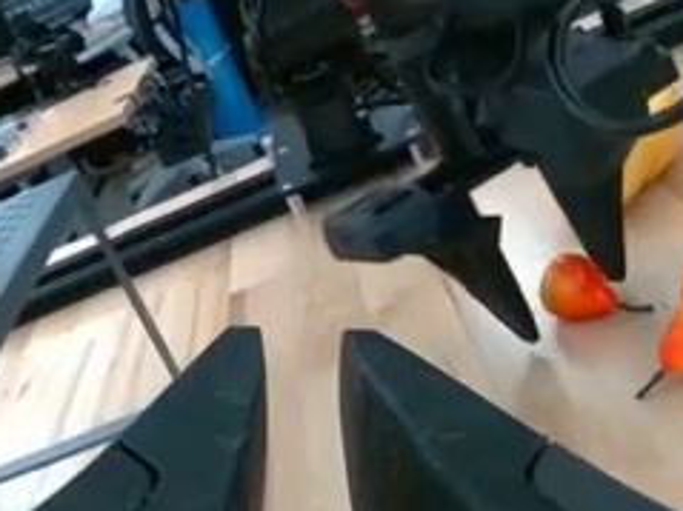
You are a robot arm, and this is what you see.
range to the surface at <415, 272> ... 58.0 cm.
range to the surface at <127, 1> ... 349.7 cm.
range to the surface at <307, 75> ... 73.4 cm.
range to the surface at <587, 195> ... 45.6 cm.
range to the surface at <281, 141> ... 82.5 cm.
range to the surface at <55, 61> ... 268.3 cm.
